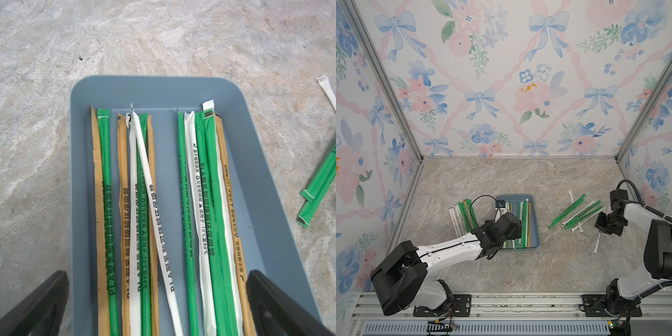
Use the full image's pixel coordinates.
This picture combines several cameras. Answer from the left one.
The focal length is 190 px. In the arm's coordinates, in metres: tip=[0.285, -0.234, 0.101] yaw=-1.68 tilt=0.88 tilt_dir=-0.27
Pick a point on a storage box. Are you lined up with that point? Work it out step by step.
Storage box: pixel (155, 89)
Going straight down, the gripper lands at: (143, 267)
Offset right in the picture ~ 0.007 m
Offset up in the picture ~ 0.168 m
Picture right, in the arm's axes = (cos(yaw), sin(yaw)) = (cos(-1.68), sin(-1.68)) = (-0.109, -0.994)
Picture up, in the arm's axes = (-sin(yaw), cos(yaw)) = (0.994, -0.109)
Move = offset right * picture right + offset up * picture up = 0.007 * (-0.109, -0.994) + 0.168 * (0.994, -0.109) = (0.166, -0.025) m
Target = tip + move = (0.285, -0.234) + (0.166, -0.025) = (0.451, -0.259) m
Length of the move = sqrt(0.166**2 + (-0.025)**2) = 0.168 m
Lined up (within 0.02 m)? 0.168 >= 0.02, so no
